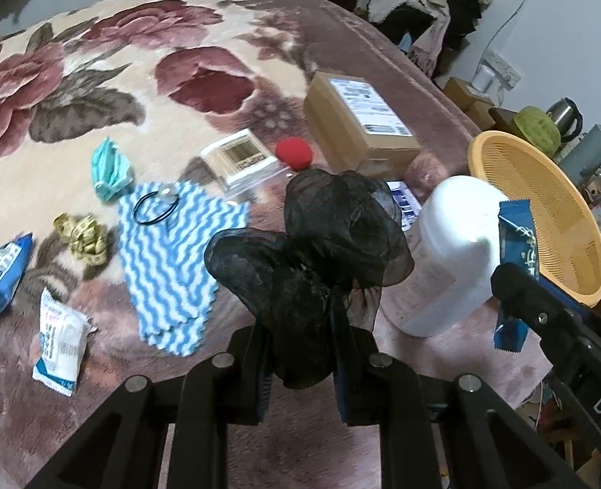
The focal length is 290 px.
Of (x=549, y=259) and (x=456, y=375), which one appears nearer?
(x=456, y=375)

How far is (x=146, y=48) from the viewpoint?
18.18 inches

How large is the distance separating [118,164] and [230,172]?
13.8 cm

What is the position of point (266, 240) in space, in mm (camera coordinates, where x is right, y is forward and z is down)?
(-12, 103, -1)

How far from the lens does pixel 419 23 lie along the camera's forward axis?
3.702ft

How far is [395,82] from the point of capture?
51.5cm

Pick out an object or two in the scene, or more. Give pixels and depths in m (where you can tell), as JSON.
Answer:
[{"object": "blue-and-white wavy cloth", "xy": [170, 262], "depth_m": 0.268}, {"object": "red ball", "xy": [293, 152], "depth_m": 0.336}, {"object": "yellow tape measure", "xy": [82, 238], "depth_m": 0.232}, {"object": "barcode", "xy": [243, 159], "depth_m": 0.326}, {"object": "black hair tie", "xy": [155, 209]}, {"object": "white packet", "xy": [58, 343]}]

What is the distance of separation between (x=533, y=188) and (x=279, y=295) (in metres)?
0.492

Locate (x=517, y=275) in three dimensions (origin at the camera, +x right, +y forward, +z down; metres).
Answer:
(0.102, 0.110, 0.016)

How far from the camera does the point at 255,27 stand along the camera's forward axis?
0.528 meters

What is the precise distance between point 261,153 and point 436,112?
36.5 cm

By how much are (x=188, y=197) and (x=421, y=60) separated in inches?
60.64

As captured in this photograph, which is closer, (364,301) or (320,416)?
(364,301)

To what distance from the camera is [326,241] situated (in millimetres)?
97

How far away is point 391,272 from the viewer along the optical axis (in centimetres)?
10.5

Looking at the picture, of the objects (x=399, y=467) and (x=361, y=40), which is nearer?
(x=399, y=467)

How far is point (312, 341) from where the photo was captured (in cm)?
9.2

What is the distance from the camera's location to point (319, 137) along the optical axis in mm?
399
